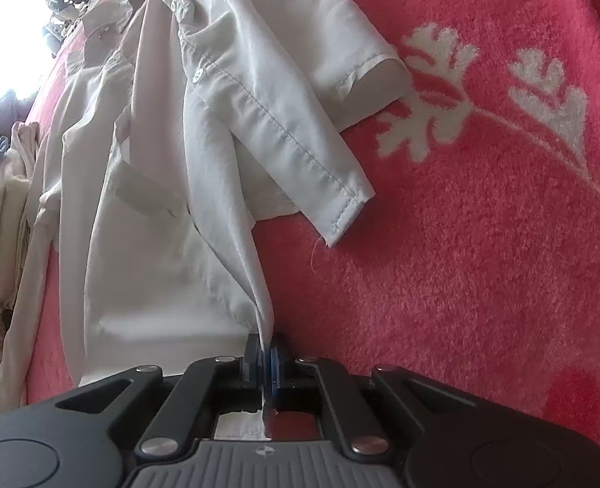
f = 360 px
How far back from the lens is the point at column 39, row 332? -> 34.9cm.
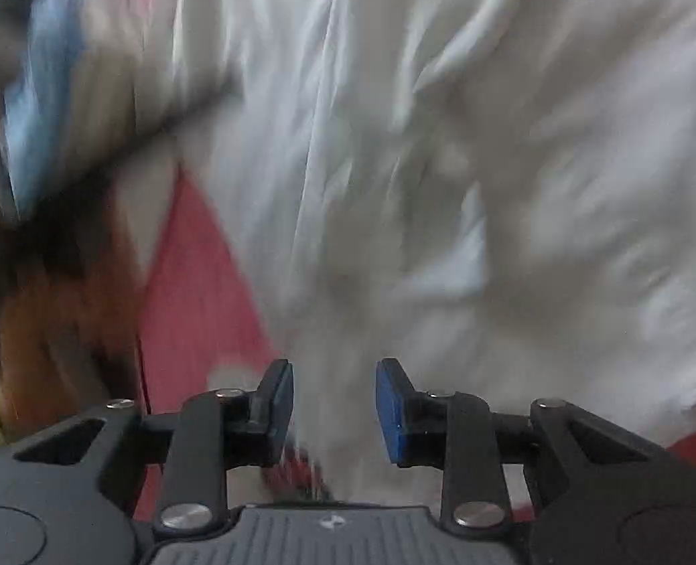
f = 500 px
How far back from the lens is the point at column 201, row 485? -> 6.5cm.
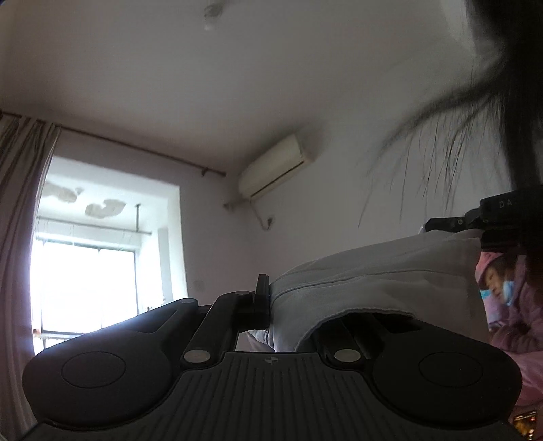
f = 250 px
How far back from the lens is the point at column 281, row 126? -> 203.9cm.
